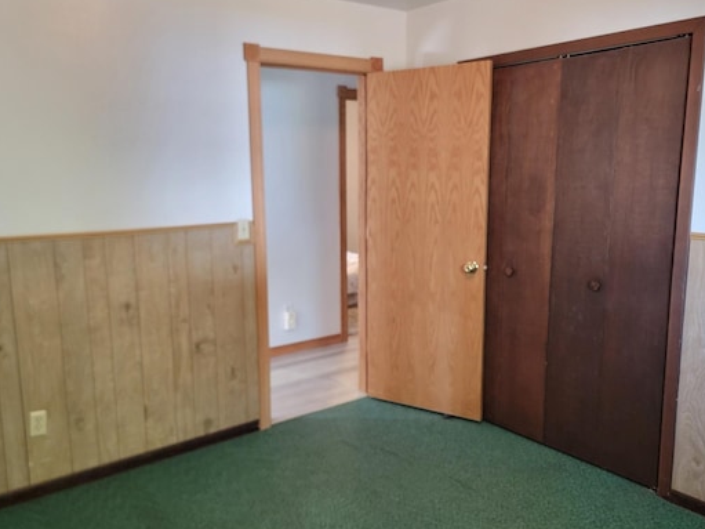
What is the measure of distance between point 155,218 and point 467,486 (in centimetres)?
194

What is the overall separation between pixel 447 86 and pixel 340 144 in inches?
68.6

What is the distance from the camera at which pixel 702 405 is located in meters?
2.46

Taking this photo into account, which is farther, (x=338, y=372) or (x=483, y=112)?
(x=338, y=372)

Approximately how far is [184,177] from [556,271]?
193 cm

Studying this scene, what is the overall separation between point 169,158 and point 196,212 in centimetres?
30

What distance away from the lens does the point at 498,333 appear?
3.25 m

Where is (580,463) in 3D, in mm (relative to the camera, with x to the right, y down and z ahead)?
(1129, 989, 2898)

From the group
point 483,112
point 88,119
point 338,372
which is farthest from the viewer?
point 338,372

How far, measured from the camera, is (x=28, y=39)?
91.6 inches

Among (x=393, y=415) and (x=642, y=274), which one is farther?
(x=393, y=415)

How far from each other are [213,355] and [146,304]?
471mm

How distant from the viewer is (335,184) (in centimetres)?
478

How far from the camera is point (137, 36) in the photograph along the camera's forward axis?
2.60 m

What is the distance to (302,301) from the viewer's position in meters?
4.69

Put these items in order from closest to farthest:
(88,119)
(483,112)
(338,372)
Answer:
(88,119), (483,112), (338,372)

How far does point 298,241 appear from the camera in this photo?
15.2 feet

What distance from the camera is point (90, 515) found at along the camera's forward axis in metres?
2.41

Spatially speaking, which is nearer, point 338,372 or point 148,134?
point 148,134

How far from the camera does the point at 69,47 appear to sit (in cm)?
243

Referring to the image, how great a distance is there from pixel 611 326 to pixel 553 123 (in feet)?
3.33

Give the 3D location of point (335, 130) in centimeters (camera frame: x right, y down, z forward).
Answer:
(-14, -110, 473)

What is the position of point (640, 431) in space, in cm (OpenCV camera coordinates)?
(132, 76, 268)
